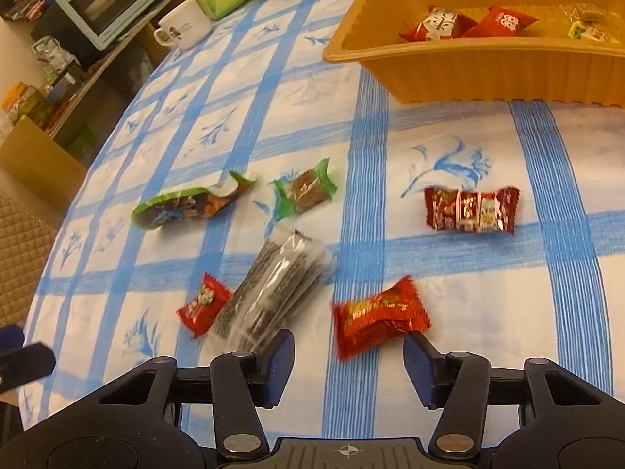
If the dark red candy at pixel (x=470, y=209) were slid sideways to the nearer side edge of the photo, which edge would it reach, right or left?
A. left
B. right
B. right
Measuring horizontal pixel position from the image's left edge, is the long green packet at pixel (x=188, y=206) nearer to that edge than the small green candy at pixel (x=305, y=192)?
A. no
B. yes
B. yes
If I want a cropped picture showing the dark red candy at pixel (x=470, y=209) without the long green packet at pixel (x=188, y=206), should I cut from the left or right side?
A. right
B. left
B. left
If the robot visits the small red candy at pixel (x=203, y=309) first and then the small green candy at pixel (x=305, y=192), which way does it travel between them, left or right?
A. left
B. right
B. right
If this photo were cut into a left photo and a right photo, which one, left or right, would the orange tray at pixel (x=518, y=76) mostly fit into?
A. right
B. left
A. right
